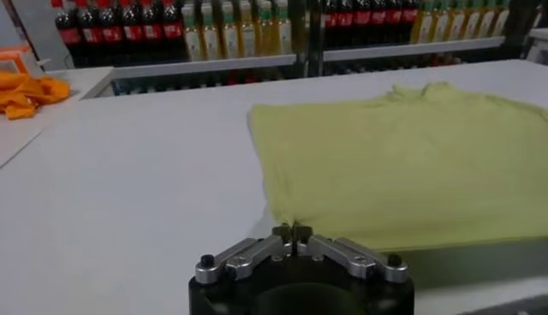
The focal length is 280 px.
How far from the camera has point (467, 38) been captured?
128.3 cm

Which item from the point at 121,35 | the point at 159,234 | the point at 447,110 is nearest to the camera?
the point at 159,234

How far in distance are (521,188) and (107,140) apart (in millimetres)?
617

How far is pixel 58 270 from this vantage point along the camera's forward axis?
278 mm

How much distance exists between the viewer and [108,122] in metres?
0.543

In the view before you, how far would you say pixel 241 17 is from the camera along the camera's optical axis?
1.089 metres

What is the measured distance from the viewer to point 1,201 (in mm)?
365

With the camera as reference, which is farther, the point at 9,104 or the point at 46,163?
the point at 9,104

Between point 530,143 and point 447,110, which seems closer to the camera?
point 530,143

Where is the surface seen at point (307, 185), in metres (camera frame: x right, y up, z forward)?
(0.043, -0.030, 0.362)

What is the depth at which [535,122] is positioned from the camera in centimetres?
48.1

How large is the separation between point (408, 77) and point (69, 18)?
1.129m

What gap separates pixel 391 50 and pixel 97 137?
1.184m

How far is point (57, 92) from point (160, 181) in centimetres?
48.8

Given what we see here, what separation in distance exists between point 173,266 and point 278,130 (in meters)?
0.283

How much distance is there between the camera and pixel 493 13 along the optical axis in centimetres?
123.8

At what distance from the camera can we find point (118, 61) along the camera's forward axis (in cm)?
108.2

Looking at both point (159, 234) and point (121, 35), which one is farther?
point (121, 35)

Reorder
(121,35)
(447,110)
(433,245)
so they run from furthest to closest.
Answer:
(121,35)
(447,110)
(433,245)

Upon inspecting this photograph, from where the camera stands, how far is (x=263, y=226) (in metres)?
0.319

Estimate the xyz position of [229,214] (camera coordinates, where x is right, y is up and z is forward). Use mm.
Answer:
(-53, -62, 335)

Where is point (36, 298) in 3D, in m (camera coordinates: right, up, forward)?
(-0.216, -0.124, 0.255)

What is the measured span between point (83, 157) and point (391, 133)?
1.638 feet
